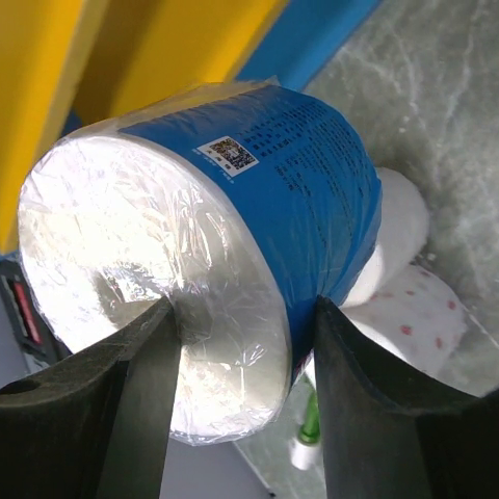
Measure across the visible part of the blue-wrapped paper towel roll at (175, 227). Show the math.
Real size ≈ 8.8 cm
Opposite edges: (49, 153), (312, 307)
Size in pixels = sqrt((312 - 49)^2 + (307 - 153)^2) = 305 px
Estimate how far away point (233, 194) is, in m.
0.12
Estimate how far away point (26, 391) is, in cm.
7.1
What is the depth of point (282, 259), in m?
0.12
